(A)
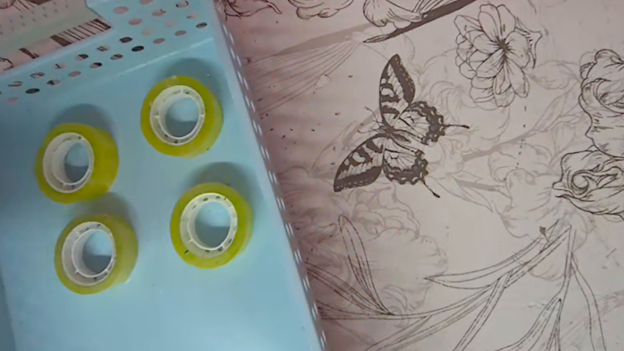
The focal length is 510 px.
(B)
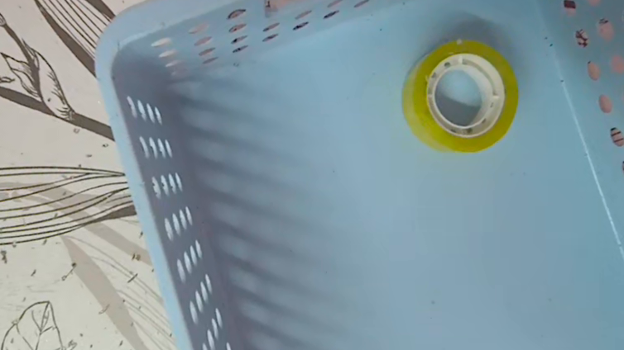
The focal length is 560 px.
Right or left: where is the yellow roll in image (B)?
right
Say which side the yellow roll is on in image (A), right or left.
left
